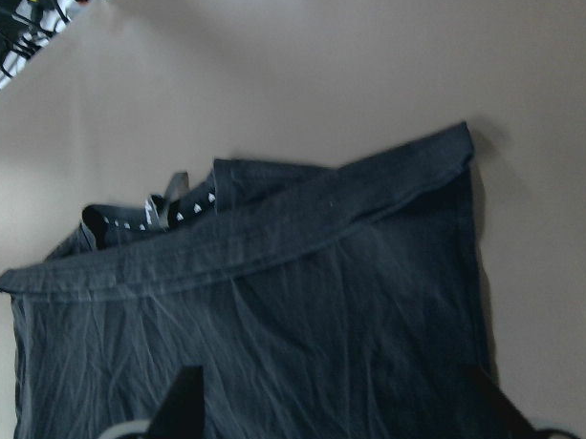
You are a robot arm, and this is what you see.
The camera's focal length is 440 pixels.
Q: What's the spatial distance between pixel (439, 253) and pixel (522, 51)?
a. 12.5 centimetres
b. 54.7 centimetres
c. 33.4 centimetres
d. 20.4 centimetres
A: a.
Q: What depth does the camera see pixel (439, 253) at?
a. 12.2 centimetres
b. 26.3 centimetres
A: b.
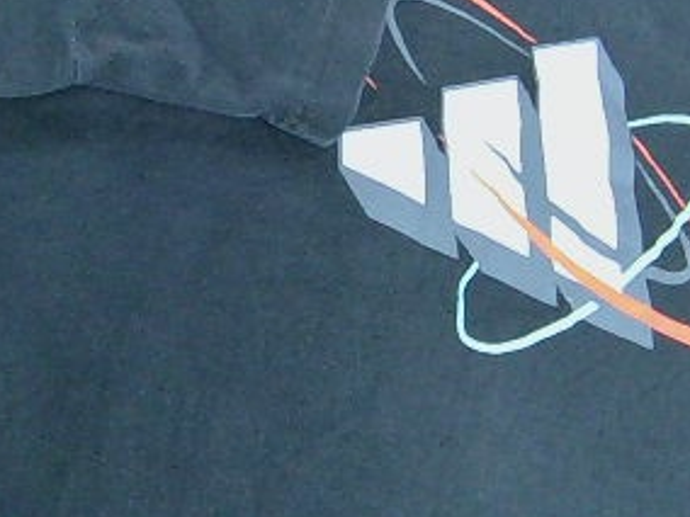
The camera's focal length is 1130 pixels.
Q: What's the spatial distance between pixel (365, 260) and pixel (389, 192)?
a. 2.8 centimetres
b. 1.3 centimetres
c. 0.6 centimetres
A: a.
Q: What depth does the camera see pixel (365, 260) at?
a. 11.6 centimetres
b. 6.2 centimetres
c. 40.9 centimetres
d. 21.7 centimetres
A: c.
